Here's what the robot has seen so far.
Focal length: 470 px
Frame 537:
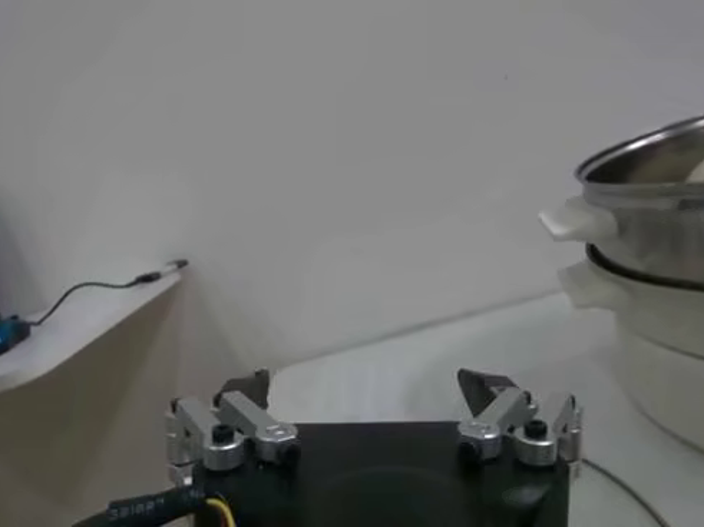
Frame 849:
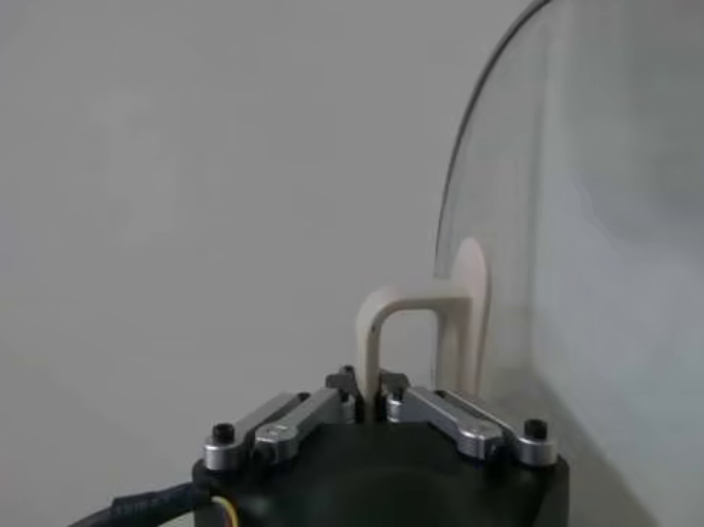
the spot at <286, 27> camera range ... 22.6 in.
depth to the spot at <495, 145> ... 24.0 in.
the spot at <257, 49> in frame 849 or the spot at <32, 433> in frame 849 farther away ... The spot at <32, 433> in frame 849.
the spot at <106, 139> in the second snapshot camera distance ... 24.2 in.
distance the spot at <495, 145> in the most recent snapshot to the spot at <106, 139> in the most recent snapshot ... 20.1 in.
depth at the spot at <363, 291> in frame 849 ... 26.0 in.
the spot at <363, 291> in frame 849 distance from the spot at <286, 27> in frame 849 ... 13.8 in.
